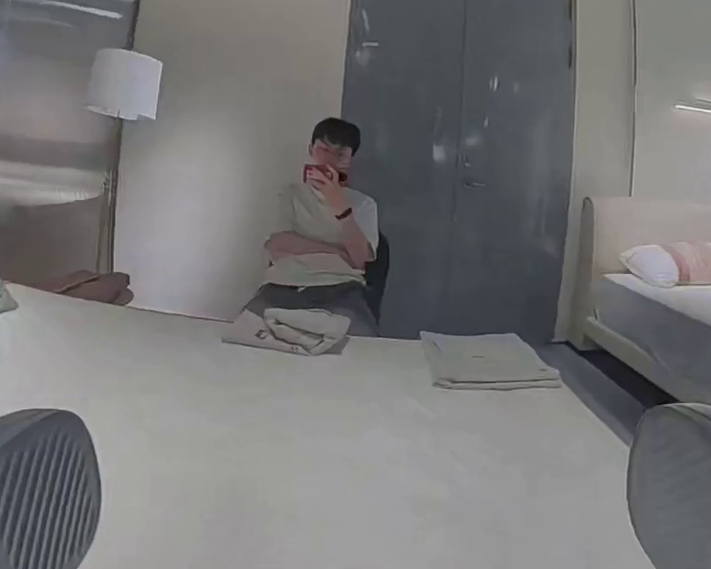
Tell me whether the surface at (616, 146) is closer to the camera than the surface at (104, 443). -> No.
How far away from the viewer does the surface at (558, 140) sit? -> Roughly 2.80 meters.
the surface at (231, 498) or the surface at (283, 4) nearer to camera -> The surface at (231, 498).
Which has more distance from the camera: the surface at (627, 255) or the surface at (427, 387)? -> The surface at (627, 255).
